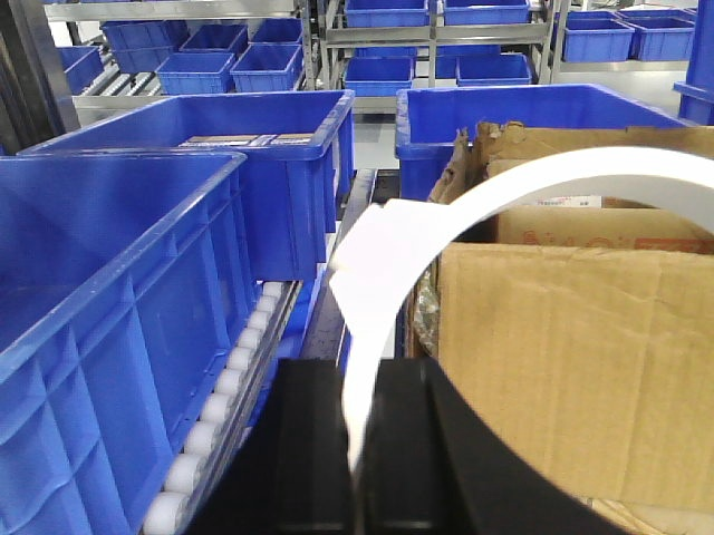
Between pixel 372,419 and pixel 222,410, the more distant from the lens is pixel 222,410.
Pixel 21,157 is at a depth of 58 cm.
Pixel 140,420 lies at roughly 36 cm from the camera.
Looking through the camera, pixel 459,175 is about 41 cm away.
Comparing pixel 489,456 and pixel 532,350, the more distant object is pixel 532,350.
Pixel 532,350 and pixel 489,456 are 23 cm apart.
Straight-line distance, pixel 372,419 to pixel 222,410: 40 cm.
